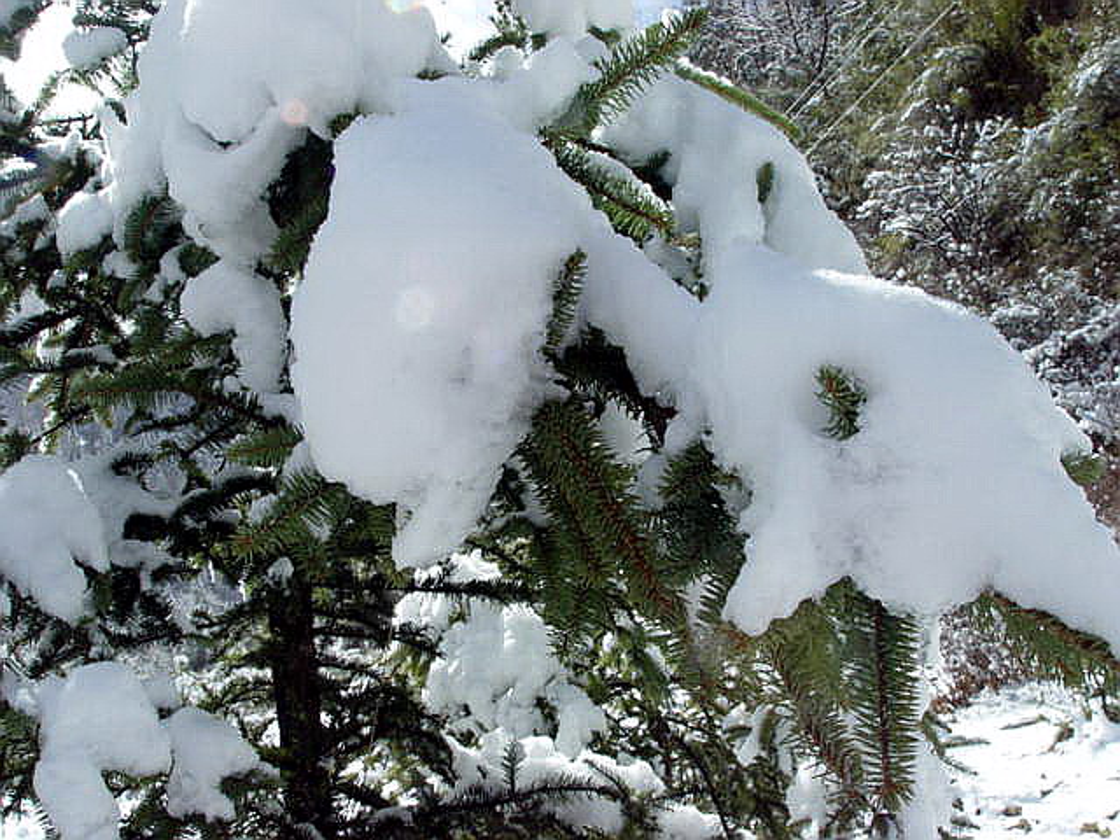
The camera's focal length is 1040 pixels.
Determine the physical width of the pine branch @ 884,697.
I'd say 37 millimeters.

Find the depth of the pine branch @ 884,697.
Roughly 578 millimeters from the viewpoint.

